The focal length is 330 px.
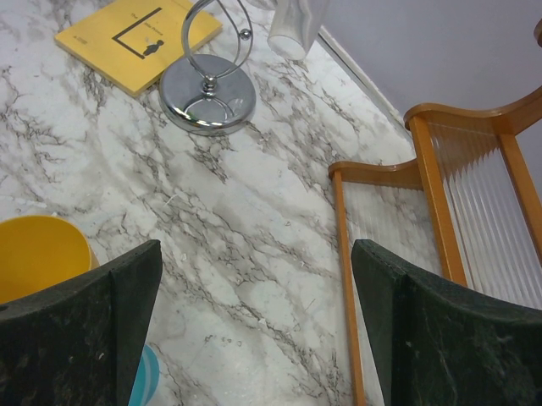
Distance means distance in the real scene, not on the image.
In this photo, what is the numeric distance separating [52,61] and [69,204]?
0.233 metres

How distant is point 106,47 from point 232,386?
49.9 centimetres

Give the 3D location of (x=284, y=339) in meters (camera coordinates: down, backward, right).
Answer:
(0.162, -0.397, 0.015)

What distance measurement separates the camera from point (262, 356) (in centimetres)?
38.3

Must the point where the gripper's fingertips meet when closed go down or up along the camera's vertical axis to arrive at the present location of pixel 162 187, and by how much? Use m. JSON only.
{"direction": "up", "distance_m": 0.041}

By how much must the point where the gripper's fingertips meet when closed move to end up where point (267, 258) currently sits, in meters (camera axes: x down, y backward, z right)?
(0.052, -0.285, 0.000)

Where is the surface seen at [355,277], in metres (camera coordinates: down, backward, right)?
(0.032, -0.145, 0.036)

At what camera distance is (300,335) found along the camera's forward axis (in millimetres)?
404

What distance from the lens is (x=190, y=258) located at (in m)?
0.410

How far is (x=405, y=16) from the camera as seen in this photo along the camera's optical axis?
534mm

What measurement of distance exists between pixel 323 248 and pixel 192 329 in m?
0.198

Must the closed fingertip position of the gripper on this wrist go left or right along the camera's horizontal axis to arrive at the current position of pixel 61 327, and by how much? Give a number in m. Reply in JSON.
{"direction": "left", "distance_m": 0.042}

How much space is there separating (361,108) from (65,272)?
1.680 feet

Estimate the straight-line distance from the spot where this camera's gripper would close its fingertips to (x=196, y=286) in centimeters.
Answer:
27.5

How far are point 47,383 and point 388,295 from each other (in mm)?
93

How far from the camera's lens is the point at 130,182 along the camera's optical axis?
432 mm

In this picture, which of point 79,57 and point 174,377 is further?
point 79,57

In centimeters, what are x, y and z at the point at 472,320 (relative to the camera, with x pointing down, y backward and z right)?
(2.2, -6.3, 3.8)

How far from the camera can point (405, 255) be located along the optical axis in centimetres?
48.7

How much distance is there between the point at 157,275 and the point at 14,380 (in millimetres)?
81

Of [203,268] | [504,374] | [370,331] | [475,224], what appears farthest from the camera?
[475,224]

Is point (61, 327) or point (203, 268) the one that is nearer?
point (61, 327)

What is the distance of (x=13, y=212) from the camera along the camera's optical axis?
382mm

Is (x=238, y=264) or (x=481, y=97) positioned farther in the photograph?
(x=481, y=97)

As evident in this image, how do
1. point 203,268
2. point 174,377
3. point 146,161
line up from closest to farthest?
point 174,377
point 203,268
point 146,161

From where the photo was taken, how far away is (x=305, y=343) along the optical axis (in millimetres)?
401

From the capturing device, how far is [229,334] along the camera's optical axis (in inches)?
15.15
